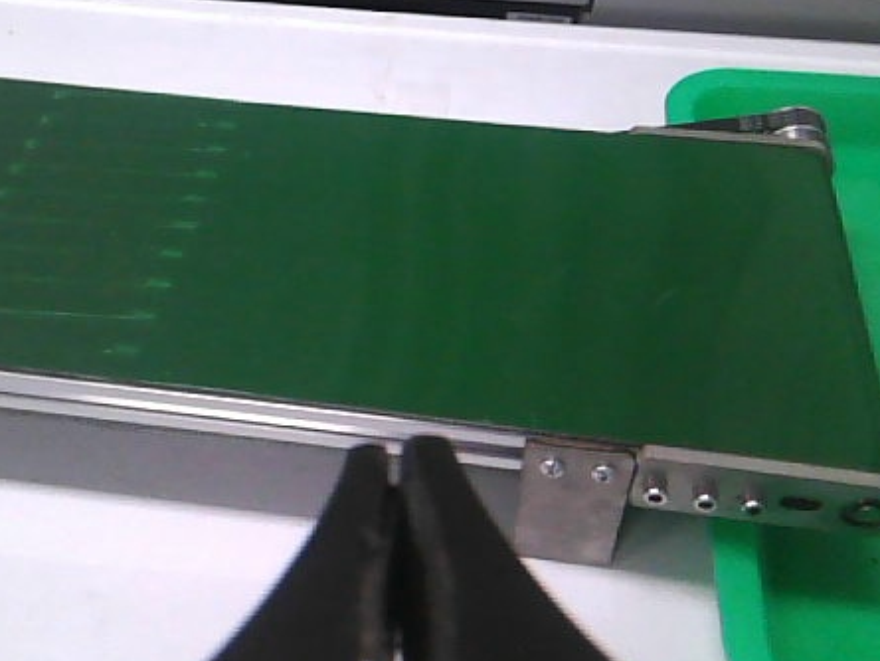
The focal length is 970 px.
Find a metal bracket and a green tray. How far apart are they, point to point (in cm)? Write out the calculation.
Metal bracket: pixel (572, 495), depth ≈ 30.6 cm
Green tray: pixel (875, 644), depth ≈ 31.5 cm
Offset in the image plane ≈ 11.0 cm
Depth offset = 31.5 - 30.6 = 0.9 cm
Distance = sqrt(offset in the image plane^2 + depth offset^2) = sqrt(11.0^2 + 0.9^2) = 11.0 cm
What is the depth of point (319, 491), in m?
0.36
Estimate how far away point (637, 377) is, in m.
0.31
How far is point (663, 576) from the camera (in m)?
0.34
